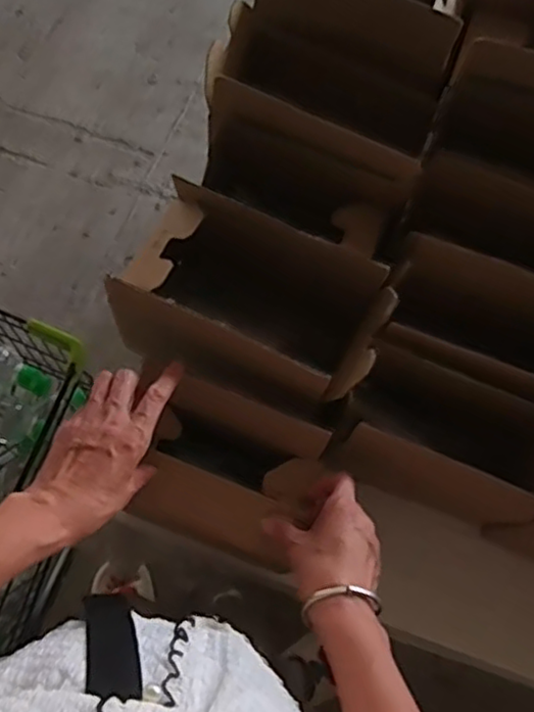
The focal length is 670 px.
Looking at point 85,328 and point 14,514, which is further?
point 85,328

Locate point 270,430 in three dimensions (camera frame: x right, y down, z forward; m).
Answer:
(0.003, 0.074, 0.674)

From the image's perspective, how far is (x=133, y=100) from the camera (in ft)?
5.766

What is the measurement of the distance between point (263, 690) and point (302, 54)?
600mm

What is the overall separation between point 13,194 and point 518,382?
55.49 inches

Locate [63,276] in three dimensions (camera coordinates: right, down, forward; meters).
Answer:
(-0.497, -0.195, 1.614)

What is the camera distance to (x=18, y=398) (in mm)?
981

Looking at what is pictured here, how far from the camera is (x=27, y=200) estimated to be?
166.1cm

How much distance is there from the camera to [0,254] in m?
1.629

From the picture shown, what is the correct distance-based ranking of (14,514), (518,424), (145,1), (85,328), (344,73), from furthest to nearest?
1. (145,1)
2. (85,328)
3. (344,73)
4. (518,424)
5. (14,514)

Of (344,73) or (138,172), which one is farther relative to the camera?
(138,172)

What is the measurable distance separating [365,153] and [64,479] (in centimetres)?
42.9

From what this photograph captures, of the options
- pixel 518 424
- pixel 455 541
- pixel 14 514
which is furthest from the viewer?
pixel 455 541

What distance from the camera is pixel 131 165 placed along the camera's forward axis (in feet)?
5.538

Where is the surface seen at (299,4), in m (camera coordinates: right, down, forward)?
(0.034, -0.364, 0.686)

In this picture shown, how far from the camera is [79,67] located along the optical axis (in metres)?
1.766

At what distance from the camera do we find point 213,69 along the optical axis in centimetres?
66.4

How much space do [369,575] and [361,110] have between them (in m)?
0.476

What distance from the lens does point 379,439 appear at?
62.6 centimetres

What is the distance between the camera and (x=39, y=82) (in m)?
1.764

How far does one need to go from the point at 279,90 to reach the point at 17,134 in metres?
1.225

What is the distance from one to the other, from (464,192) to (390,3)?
20.9cm

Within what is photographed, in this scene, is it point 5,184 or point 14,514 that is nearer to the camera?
point 14,514
